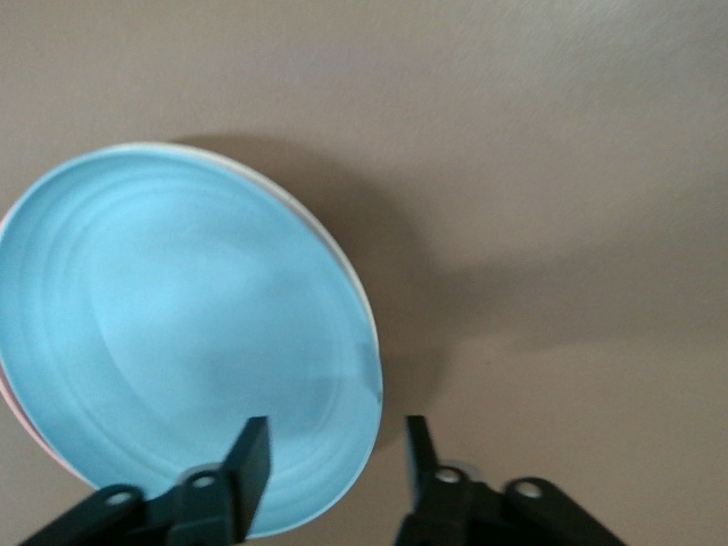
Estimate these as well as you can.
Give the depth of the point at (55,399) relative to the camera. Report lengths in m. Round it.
0.21 m
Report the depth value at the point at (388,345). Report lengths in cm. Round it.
22 cm
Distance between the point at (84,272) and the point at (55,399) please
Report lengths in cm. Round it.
7 cm
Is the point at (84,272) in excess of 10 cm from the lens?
Yes
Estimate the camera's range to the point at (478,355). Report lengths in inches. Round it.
9 in
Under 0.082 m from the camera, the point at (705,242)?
No
